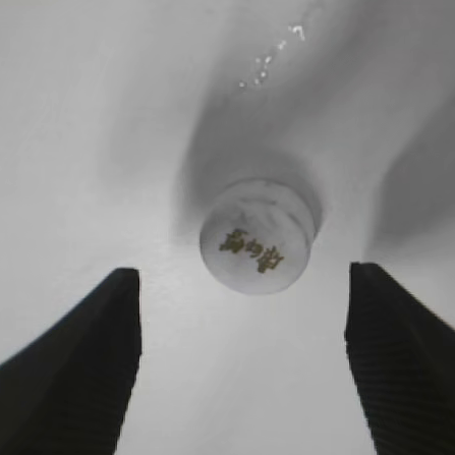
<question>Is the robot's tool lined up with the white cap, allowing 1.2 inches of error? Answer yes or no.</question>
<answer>Yes</answer>
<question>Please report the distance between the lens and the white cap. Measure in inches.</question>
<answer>It's 4.9 inches away.</answer>
